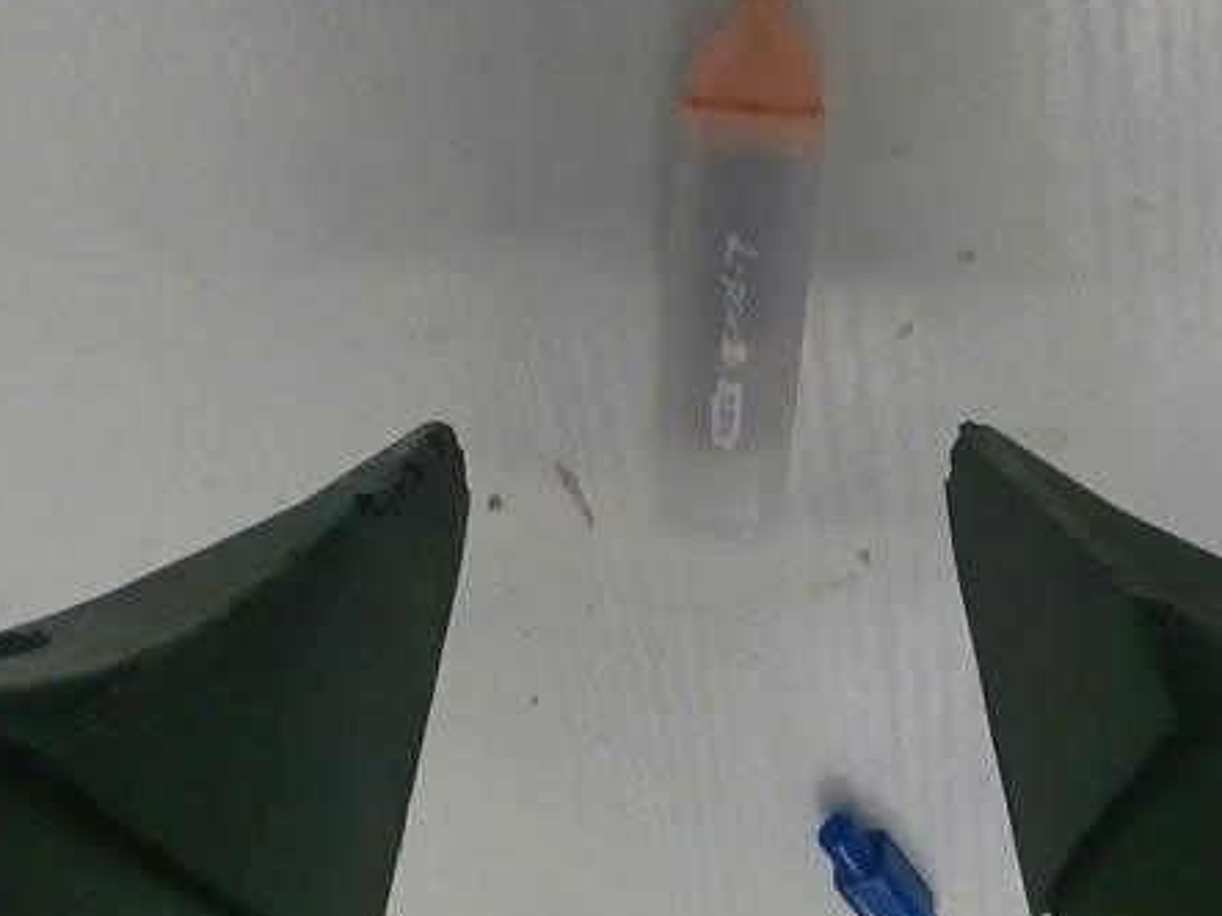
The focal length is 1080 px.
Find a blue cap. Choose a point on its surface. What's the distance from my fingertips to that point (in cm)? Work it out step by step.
Where the fingertips would meet: pixel (708, 452), depth ~ 14.9 cm
Blue cap: pixel (875, 881), depth ~ 22.6 cm
Forward = object depth - fingertip depth = 22.6 - 14.9 = 7.7 cm
Right of the fingertips ~ 3.5 cm
Down from the fingertips ~ 10.0 cm
Total distance = sqrt(forward**2 + right**2 + down**2) = sqrt(7.7**2 + 3.5**2 + 10.0**2) = 13.1 cm
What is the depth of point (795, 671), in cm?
21.9
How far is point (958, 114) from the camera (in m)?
0.172
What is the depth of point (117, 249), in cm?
19.6
